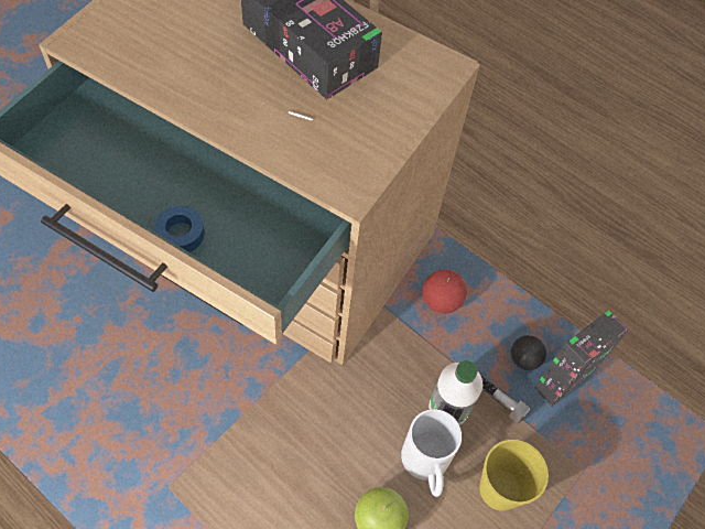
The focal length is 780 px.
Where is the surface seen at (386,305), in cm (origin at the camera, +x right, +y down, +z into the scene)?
(5.7, 7.0, 131.6)

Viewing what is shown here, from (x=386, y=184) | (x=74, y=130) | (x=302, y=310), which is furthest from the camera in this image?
(x=302, y=310)

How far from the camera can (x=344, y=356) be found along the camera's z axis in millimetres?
1228

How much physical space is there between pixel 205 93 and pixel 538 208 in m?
1.60

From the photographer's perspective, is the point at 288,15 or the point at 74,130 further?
the point at 74,130

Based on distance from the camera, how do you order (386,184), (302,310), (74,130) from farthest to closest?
(302,310) → (74,130) → (386,184)

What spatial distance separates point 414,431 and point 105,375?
492 millimetres

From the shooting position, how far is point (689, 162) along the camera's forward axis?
2.52m

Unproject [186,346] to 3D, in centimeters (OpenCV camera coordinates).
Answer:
(-26.8, 13.3, 125.8)

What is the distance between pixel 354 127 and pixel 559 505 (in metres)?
0.65

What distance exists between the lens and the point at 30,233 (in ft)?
4.42

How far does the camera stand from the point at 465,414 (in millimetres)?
1175

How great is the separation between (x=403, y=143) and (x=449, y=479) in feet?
1.73

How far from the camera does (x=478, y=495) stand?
1.16m

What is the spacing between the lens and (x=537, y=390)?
1253 millimetres

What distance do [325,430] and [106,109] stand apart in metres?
0.57

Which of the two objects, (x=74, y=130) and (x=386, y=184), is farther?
(x=74, y=130)

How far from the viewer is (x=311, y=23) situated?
96.4cm

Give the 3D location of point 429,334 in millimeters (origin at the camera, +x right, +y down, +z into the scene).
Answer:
(128, 117, 1294)

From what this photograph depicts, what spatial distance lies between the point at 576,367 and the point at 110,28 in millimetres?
794

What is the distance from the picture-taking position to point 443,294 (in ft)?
4.14

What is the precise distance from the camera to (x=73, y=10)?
1.62m
